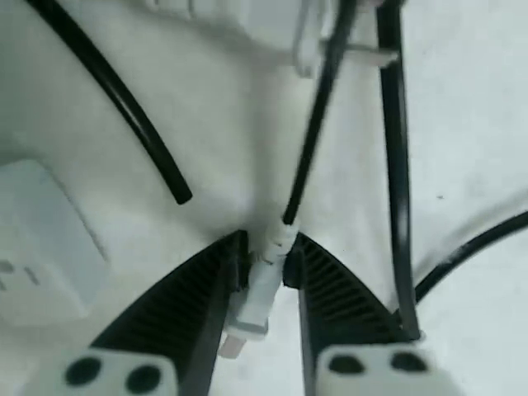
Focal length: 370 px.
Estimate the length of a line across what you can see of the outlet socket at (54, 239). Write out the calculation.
True size ≈ 4.3 cm
Endpoints: (54, 181), (54, 322)
Apparent size = 322 − 181 = 141 px
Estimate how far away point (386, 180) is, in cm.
10.5
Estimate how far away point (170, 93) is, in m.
0.094
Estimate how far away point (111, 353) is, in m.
0.075
